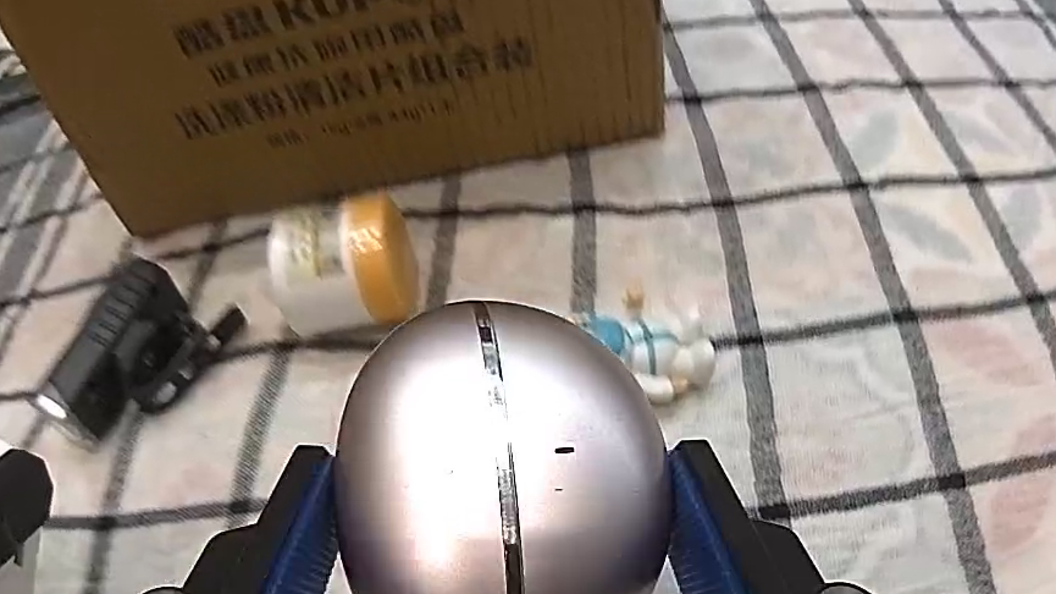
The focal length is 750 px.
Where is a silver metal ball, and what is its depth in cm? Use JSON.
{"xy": [503, 487], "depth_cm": 9.9}
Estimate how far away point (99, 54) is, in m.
0.23
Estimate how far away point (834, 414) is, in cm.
20.1
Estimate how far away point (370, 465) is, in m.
0.11
